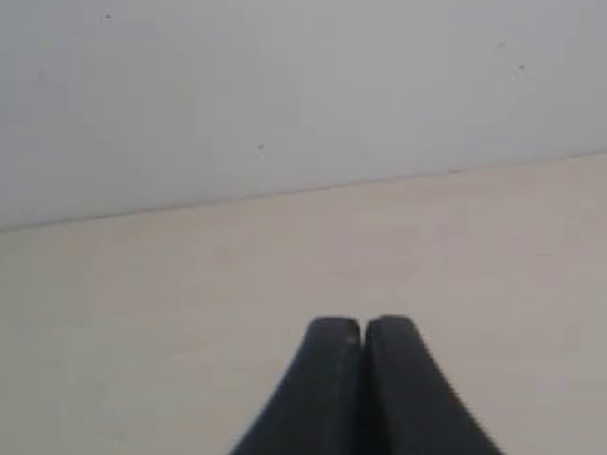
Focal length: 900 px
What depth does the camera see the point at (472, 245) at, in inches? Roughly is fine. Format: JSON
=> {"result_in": 22}
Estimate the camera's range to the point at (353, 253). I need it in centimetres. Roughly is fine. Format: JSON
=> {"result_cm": 59}
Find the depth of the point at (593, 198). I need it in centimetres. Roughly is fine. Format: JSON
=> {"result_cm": 60}
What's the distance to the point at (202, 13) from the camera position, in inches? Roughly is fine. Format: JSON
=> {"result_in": 24}
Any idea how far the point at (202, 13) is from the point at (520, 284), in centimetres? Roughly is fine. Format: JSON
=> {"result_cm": 28}
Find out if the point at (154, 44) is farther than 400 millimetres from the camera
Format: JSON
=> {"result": true}
